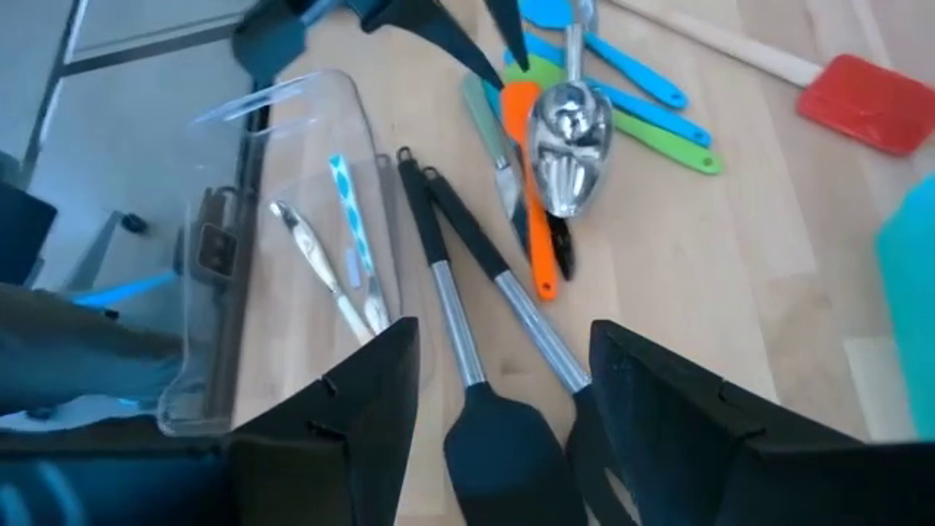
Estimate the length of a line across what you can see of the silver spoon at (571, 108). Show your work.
Real size ≈ 6.2 cm
Endpoints: (533, 108), (611, 108)
Size in the image = 611 − 533 = 78 px
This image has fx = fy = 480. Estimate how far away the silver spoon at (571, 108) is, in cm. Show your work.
Depth = focal length × real size ÷ size in the image = 480 × 6.2 ÷ 78 = 38.2 cm
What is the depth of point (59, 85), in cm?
198.5
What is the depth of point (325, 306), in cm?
41.8
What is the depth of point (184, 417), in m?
0.409
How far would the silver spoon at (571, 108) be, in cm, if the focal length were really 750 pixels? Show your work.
Depth = focal length × real size ÷ size in the image = 750 × 6.2 ÷ 78 = 59.6 cm
